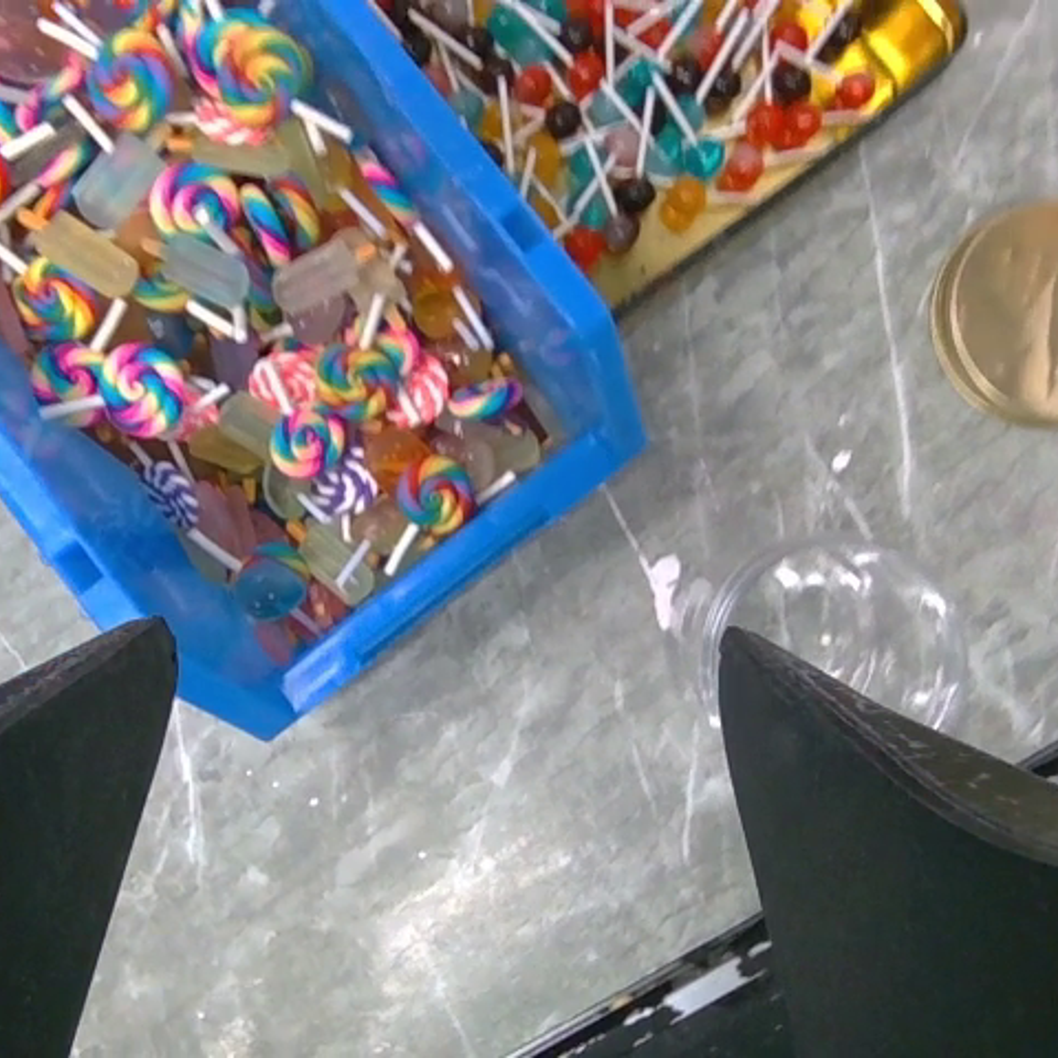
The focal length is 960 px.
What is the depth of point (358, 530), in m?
0.313
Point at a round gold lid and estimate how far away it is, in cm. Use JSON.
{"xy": [1052, 309], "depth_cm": 35.2}
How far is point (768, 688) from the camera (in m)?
0.123
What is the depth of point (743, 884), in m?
0.355
